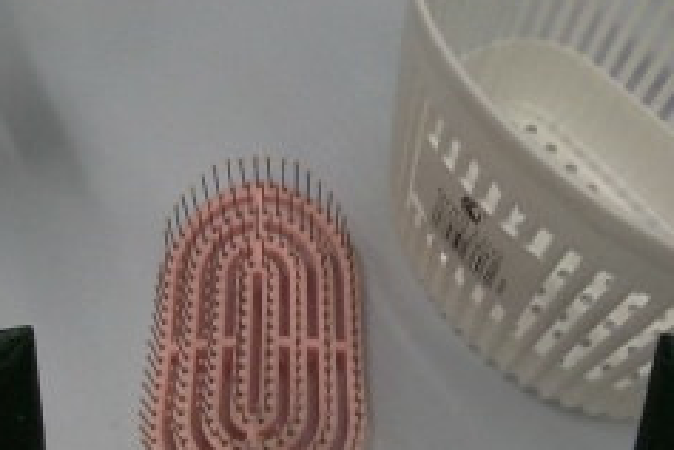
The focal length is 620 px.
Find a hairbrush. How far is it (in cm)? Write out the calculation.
Pixel: (263, 334)
Endpoints: (146, 401), (362, 401)
Size in the image = 362 - 146 = 216 px
True size ~ 7.2 cm
Distance from the camera = focal length * true size / size in the image = 620 * 7.2 / 216 = 20.7 cm
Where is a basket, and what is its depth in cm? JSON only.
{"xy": [587, 246], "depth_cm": 13.2}
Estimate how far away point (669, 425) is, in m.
0.084
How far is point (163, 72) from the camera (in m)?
0.284
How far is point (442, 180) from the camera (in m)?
0.168
